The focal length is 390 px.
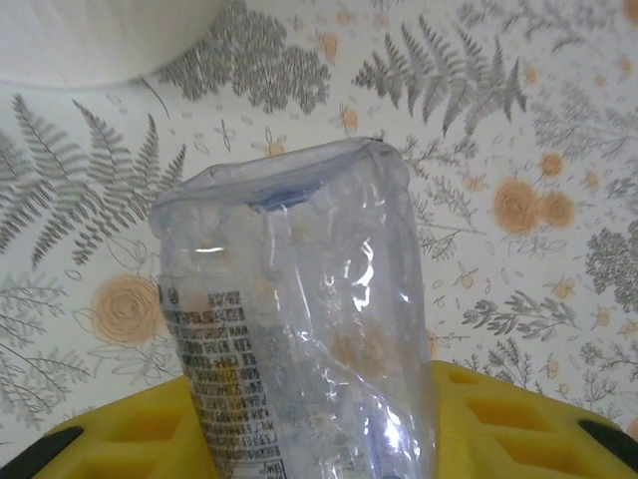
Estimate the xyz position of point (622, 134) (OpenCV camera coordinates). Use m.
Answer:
(0.279, -0.098, 0.357)

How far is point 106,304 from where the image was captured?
8.81 inches

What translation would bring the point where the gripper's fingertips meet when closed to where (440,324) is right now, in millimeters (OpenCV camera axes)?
(83, 27, 186)

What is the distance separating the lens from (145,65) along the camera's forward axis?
0.235 m

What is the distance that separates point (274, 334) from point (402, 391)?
2.8 centimetres

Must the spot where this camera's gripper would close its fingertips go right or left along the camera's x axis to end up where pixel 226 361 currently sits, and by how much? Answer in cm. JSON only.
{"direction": "left", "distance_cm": 1.8}

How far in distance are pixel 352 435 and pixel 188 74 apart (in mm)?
253

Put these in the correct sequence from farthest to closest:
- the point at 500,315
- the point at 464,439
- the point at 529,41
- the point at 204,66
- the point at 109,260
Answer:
1. the point at 529,41
2. the point at 500,315
3. the point at 204,66
4. the point at 109,260
5. the point at 464,439

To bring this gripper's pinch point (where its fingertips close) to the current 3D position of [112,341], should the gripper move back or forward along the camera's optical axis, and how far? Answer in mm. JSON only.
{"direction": "forward", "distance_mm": 128}

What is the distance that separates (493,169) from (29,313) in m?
0.331

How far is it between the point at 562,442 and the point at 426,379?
0.086 ft

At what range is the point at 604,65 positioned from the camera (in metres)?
0.362

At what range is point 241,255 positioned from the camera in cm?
7.0

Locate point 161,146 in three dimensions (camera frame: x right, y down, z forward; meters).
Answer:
(-0.101, -0.059, 0.244)

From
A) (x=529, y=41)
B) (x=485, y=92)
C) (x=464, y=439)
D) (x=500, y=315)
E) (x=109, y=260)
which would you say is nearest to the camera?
(x=464, y=439)

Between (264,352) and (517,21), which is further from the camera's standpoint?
(517,21)

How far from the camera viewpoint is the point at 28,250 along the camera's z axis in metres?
0.217

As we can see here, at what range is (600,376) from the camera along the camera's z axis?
12.30 inches

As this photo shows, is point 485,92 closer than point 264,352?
No

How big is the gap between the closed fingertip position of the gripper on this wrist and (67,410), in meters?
0.194

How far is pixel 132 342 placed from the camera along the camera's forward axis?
0.225 meters

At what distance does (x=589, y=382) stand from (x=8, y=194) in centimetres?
42.7

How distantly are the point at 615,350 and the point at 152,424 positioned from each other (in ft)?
1.231

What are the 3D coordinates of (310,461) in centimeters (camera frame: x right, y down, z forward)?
(-0.2, 3.9, 6.7)

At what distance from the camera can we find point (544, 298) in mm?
308

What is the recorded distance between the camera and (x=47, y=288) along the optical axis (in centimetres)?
21.7
